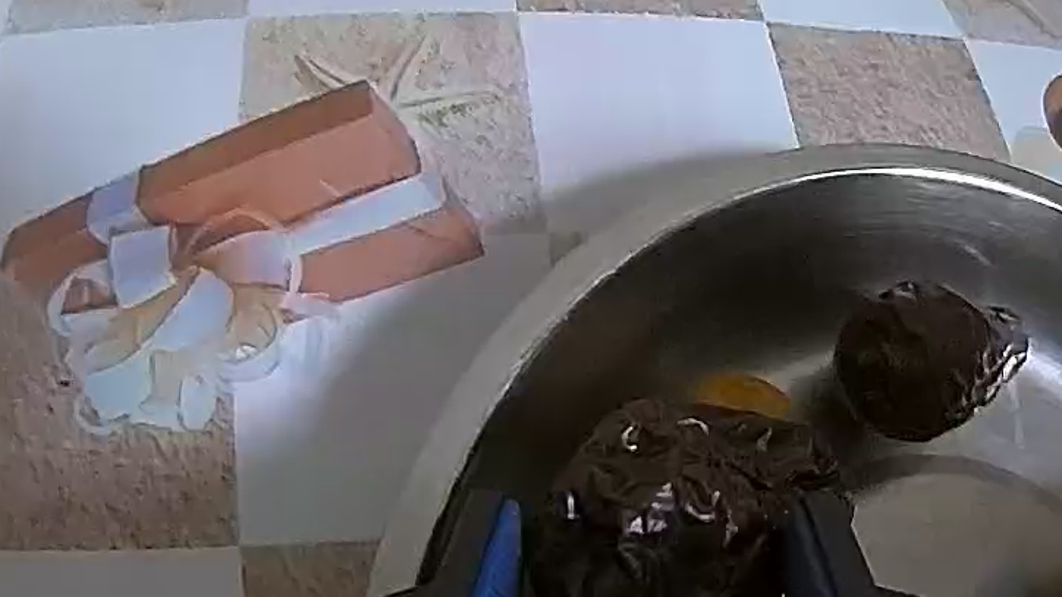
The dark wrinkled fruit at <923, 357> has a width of 32 millimeters.
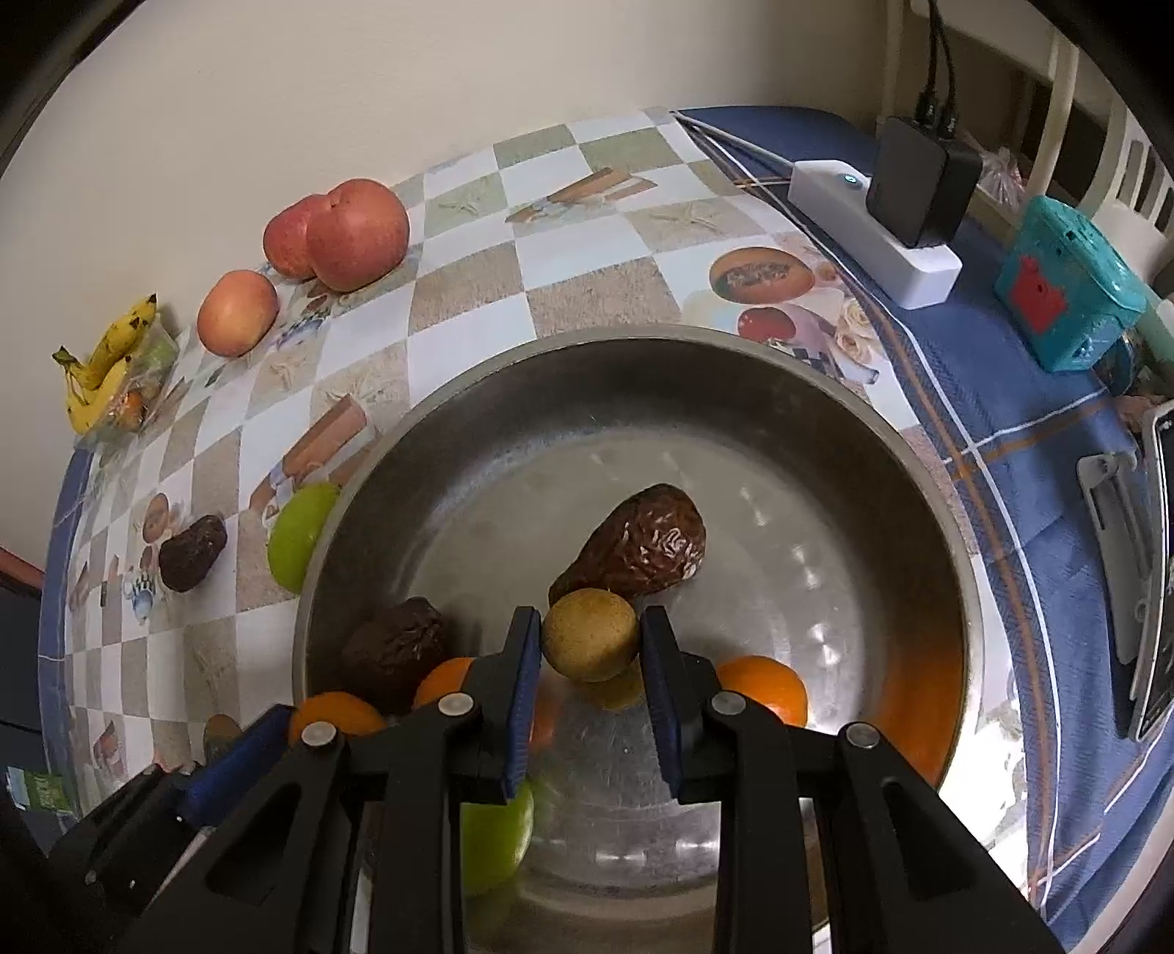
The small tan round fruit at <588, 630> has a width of 25 millimeters.
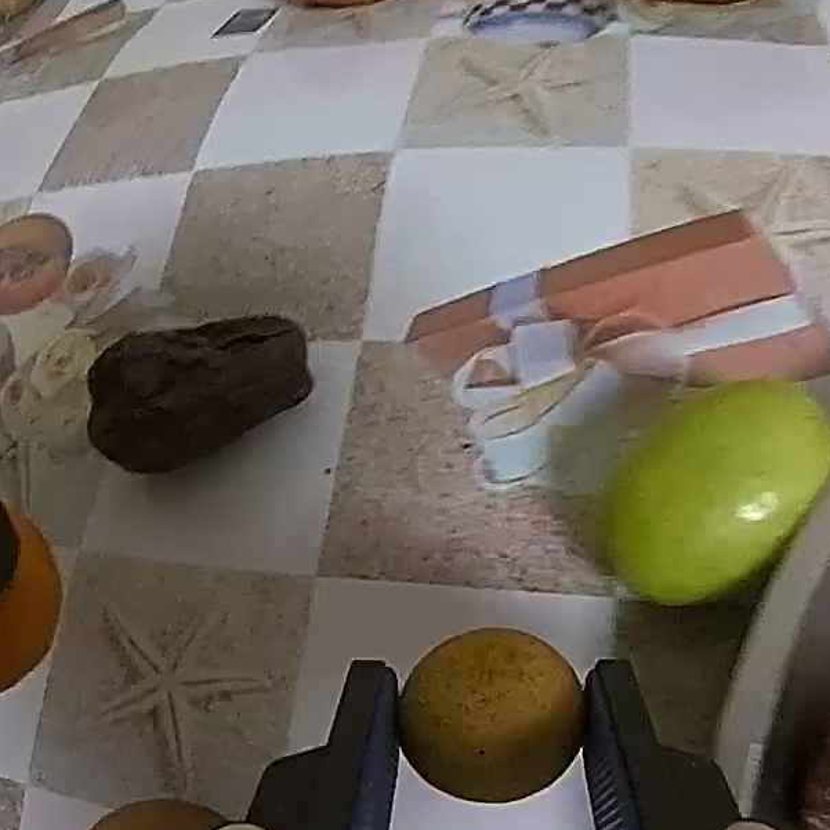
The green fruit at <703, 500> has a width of 32 millimeters.
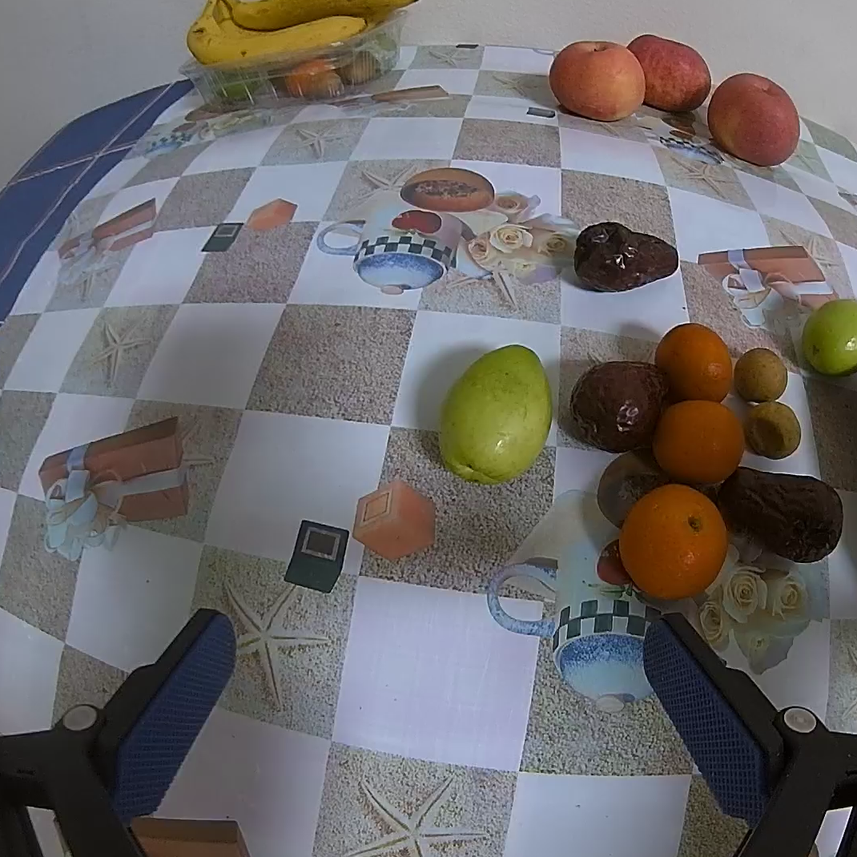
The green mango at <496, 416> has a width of 38 millimeters.
